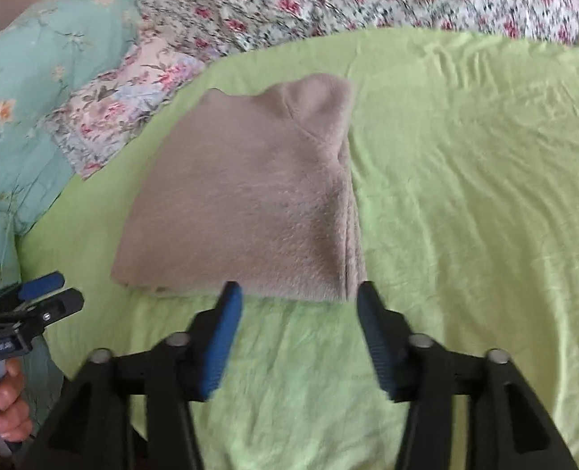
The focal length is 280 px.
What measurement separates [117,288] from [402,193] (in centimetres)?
32.7

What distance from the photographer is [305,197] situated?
0.207 metres

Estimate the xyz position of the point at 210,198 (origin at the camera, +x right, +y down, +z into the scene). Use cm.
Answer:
(-6.9, -3.2, 23.5)

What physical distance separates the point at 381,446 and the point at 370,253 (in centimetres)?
14.7

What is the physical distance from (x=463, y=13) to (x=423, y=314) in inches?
22.61

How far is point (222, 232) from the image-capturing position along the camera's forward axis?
0.731ft

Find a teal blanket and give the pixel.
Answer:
(10, 101)

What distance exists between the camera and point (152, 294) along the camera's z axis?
0.250 metres

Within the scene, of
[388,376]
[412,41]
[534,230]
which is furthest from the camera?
[412,41]

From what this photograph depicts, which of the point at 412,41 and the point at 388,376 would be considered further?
the point at 412,41

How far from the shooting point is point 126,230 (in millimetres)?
258

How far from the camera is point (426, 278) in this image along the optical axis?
0.186 meters

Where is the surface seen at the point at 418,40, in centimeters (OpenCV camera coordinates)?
(23.6, -35.4, 37.2)

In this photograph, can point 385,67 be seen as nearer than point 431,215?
No

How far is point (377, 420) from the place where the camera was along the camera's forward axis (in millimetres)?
140

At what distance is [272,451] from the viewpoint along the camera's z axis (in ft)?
0.479

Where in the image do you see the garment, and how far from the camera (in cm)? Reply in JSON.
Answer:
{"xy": [247, 200], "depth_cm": 22.3}

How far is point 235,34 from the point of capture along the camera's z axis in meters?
0.530

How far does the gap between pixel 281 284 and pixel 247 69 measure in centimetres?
49.9
